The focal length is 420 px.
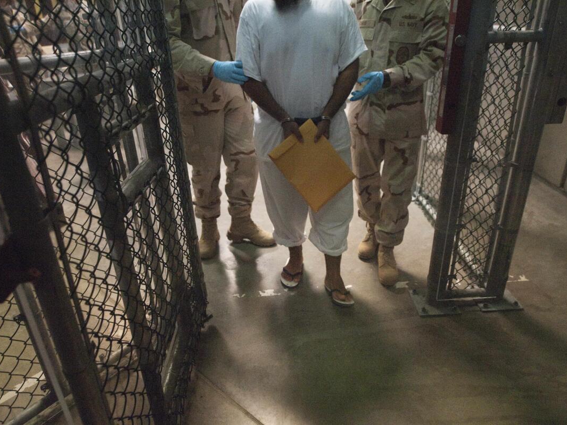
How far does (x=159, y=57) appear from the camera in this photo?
1.52m

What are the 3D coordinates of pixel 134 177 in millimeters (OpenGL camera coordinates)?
(-467, 108, -1323)

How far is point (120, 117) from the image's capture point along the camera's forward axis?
1188 mm

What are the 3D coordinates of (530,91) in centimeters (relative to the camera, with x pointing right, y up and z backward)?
(98, 48, -165)

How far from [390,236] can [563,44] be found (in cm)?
115

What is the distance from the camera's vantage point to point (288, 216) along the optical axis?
6.76 ft

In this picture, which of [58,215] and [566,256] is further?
[566,256]

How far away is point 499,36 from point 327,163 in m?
0.78

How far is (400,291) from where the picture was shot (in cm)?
222

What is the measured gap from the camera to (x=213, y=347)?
74.4 inches

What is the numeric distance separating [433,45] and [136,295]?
5.39 ft

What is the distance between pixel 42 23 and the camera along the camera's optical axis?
94 cm

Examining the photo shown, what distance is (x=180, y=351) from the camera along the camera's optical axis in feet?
5.50

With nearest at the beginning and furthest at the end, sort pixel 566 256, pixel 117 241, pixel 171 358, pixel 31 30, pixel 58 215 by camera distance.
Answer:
pixel 58 215, pixel 117 241, pixel 171 358, pixel 566 256, pixel 31 30

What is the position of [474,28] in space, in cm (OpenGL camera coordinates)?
(68, 66, -149)

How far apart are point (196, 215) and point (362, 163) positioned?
1067 millimetres

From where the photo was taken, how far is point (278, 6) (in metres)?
1.68

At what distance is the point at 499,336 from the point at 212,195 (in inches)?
65.3

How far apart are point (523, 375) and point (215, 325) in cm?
134

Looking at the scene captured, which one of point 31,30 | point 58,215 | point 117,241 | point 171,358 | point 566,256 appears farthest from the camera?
point 31,30

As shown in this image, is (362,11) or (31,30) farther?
(31,30)

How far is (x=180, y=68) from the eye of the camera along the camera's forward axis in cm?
201

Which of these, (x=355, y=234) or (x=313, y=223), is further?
(x=355, y=234)
